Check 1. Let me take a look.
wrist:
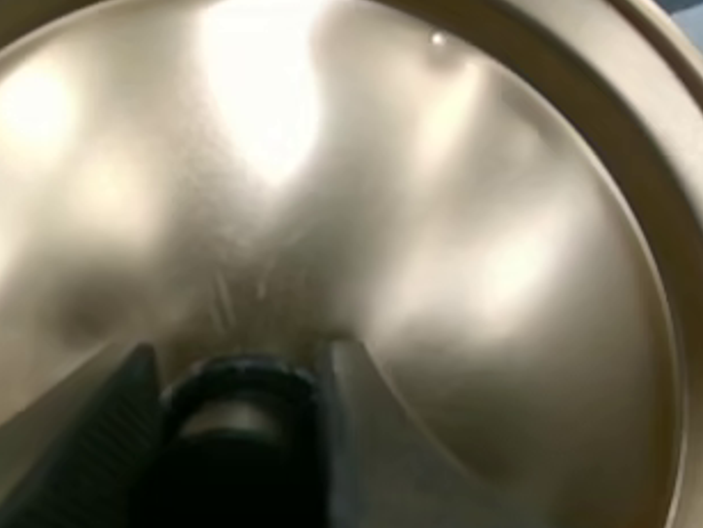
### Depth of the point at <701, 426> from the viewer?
around 6.1 inches

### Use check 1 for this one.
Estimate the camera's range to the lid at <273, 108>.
around 5.9 inches

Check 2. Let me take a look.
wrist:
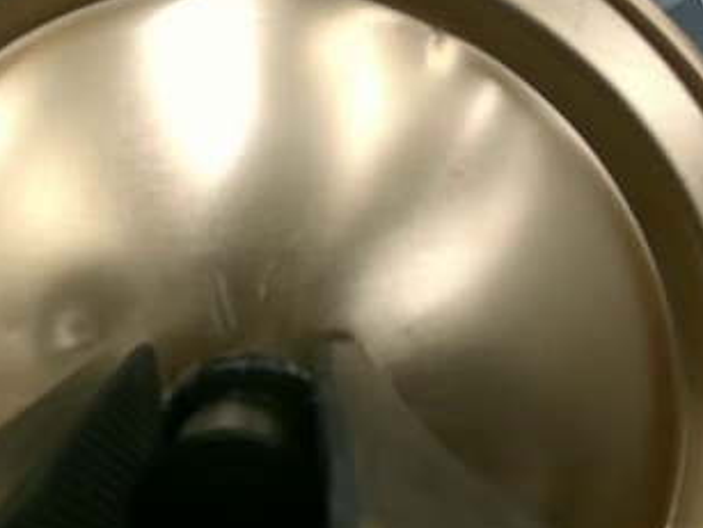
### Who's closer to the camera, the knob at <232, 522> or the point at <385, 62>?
the knob at <232, 522>

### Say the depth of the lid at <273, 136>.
around 5.9 inches

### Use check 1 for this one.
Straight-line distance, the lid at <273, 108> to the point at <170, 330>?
around 1.6 inches

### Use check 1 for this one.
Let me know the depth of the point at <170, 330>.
around 5.9 inches

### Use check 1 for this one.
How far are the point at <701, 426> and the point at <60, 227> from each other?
around 4.5 inches

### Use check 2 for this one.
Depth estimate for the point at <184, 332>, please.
around 5.9 inches

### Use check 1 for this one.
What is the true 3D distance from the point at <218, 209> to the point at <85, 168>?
around 0.9 inches

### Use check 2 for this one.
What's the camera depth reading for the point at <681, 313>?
around 6.1 inches

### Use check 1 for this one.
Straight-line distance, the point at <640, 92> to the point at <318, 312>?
around 2.5 inches

